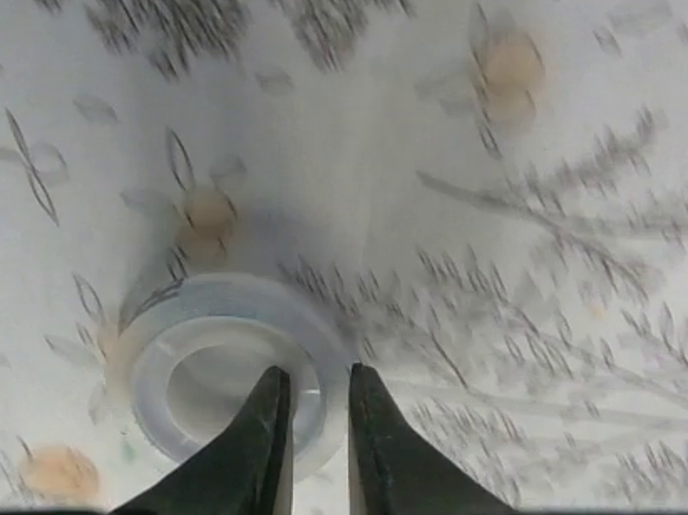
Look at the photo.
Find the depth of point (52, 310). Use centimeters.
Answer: Looks like 15.0 cm.
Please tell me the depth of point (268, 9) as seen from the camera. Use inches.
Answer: It's about 4.9 in away.
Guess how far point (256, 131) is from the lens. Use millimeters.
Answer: The depth is 133 mm.
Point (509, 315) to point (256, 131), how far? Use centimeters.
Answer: My estimate is 6.3 cm.
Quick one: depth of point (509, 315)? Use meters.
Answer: It's 0.149 m away.
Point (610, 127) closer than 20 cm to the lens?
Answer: yes
